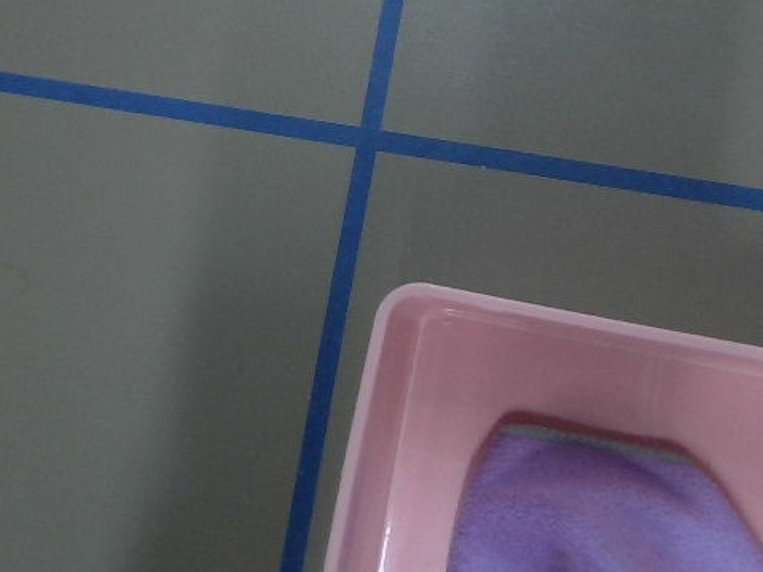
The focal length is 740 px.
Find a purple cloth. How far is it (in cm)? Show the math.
Position in the image: (564, 512)
Edges: (461, 509), (733, 509)
Size in pixels = 733 − 461 = 272 px
Real size ≈ 11.4 cm
Depth = focal length × real size / size in pixels = 740 × 11.4 / 272 = 31.0 cm
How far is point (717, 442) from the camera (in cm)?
32.6
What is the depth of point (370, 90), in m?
0.36
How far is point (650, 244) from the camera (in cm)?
33.9
